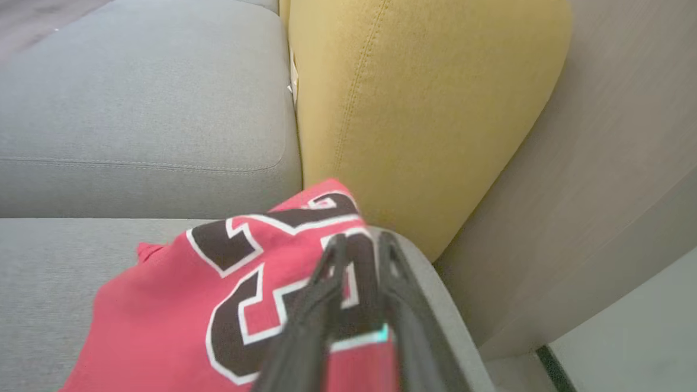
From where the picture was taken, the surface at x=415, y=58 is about 321 millimeters away.
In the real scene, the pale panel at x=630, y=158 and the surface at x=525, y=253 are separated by 187 millimeters, point to point.
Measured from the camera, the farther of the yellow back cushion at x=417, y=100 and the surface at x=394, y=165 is the surface at x=394, y=165.
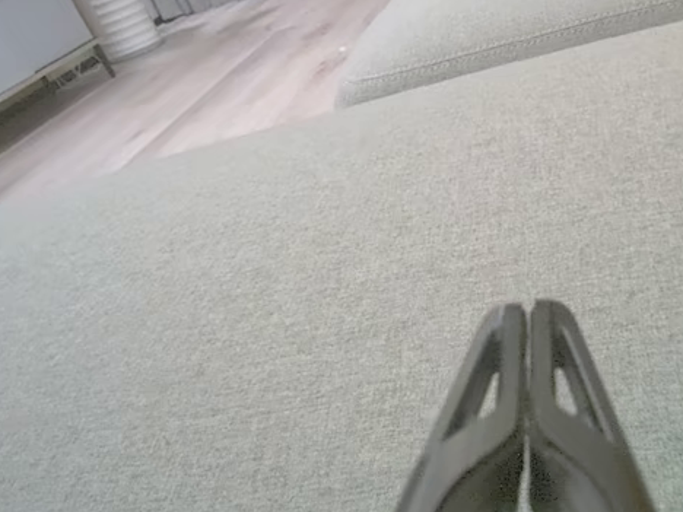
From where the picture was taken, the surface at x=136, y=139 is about 2296 millimeters away.
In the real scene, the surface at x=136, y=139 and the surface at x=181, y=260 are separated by 2021 millimeters, point to point.
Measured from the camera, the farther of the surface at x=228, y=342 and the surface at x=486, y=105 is the surface at x=486, y=105.
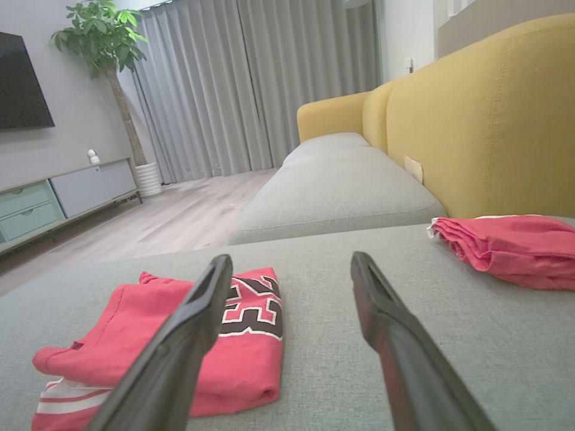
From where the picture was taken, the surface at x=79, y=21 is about 2854 millimeters away.
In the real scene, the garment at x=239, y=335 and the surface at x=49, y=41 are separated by 3602 millimeters, point to point.
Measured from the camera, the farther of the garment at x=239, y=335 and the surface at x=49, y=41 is the surface at x=49, y=41.
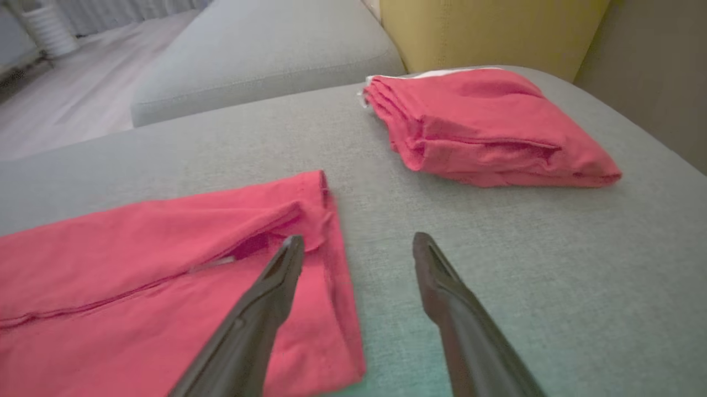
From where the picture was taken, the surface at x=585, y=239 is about 166 millimeters away.
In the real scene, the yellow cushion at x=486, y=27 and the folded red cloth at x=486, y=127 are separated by 356 millimeters, point to point.
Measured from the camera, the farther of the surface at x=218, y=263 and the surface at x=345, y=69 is the surface at x=345, y=69.
